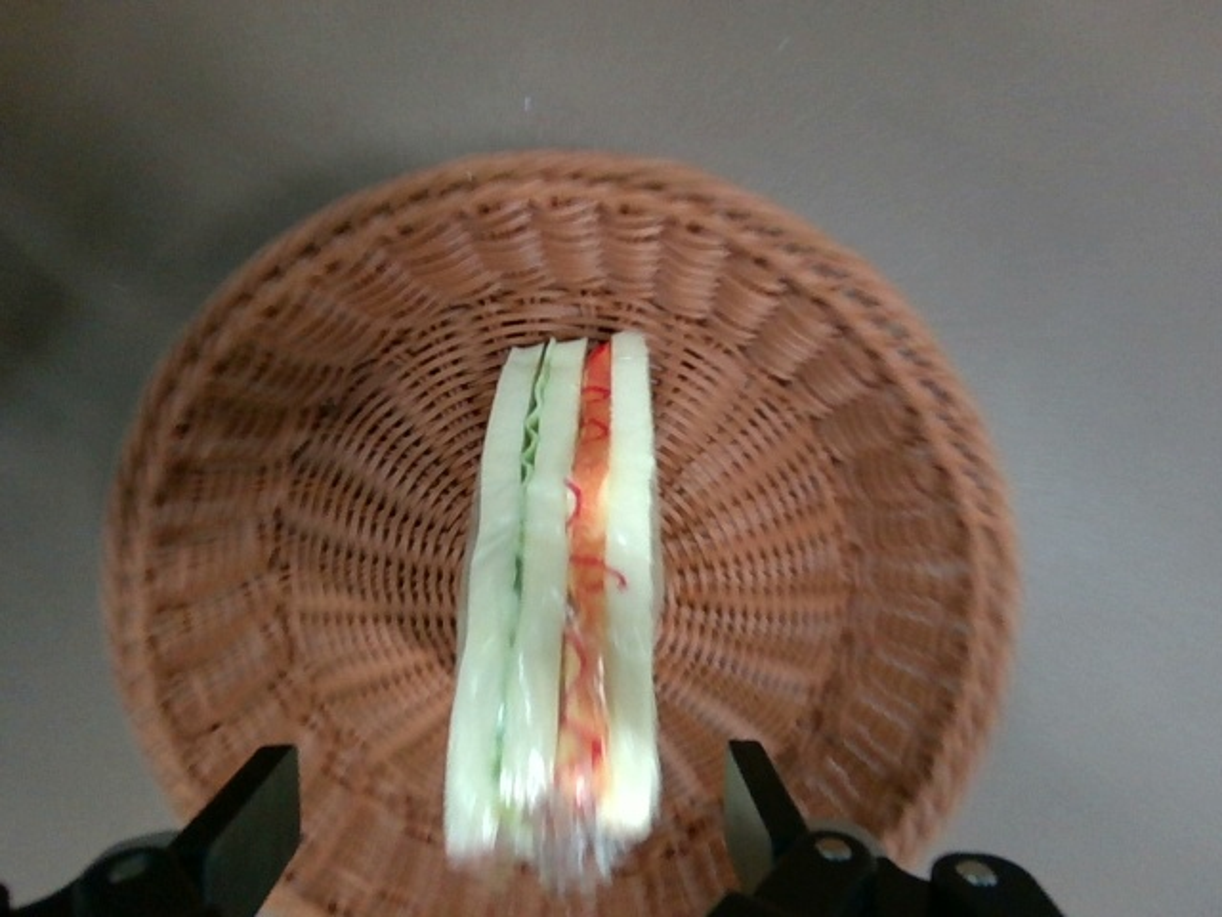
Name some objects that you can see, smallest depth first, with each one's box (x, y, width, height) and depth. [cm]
- wrapped sandwich: [445, 332, 218, 556]; 18.6 cm
- brown wicker basket: [105, 153, 911, 764]; 26.7 cm

